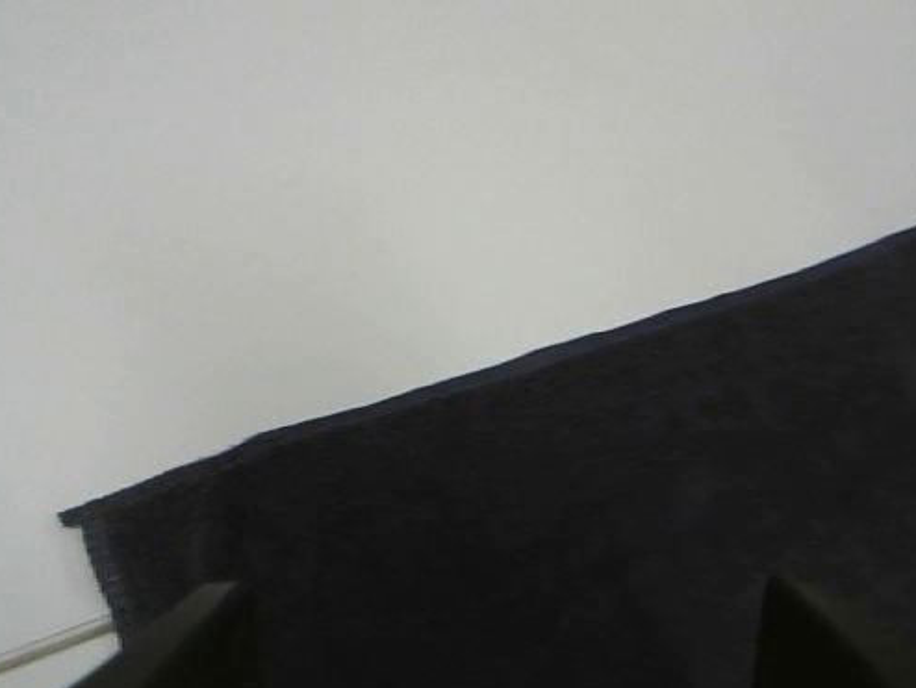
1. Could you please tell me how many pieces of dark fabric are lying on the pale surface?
One piece
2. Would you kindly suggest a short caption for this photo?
Dark cloth on a pale surface
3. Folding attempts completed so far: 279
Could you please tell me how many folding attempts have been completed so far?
So far, 279 folding attempts have been completed.
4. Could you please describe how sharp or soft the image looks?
The image looks rather soft, with little fine detail and blurry dark shapes along the bottom edge.
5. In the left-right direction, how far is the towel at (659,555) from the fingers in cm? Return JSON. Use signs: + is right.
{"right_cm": 4.1}
